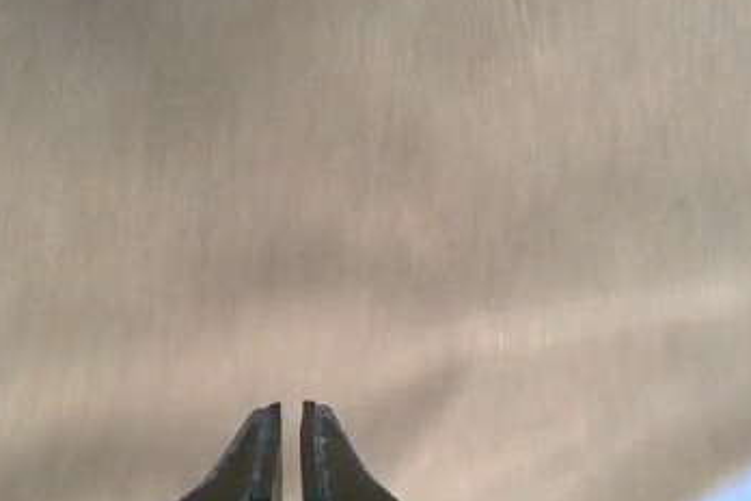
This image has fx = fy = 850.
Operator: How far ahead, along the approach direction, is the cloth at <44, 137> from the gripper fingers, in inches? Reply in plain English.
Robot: The approach-axis offset between the TCP and the cloth at <44, 137> is 1.7 in.
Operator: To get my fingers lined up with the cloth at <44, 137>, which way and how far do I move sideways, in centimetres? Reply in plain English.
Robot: The left/right gap between the gripper fingers and the cloth at <44, 137> measures 4.5 cm to the left.
